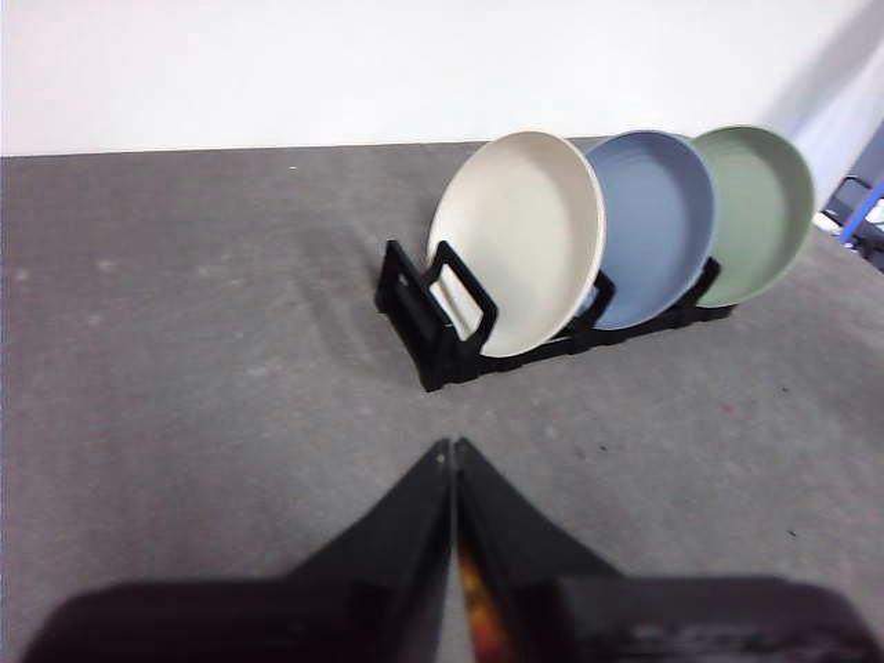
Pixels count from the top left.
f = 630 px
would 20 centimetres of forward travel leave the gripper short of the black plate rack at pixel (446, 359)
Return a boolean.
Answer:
true
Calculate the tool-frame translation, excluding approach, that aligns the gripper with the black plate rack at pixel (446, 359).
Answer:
0.5 centimetres left, 13.6 centimetres down
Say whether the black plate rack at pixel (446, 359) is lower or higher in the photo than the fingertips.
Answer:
higher
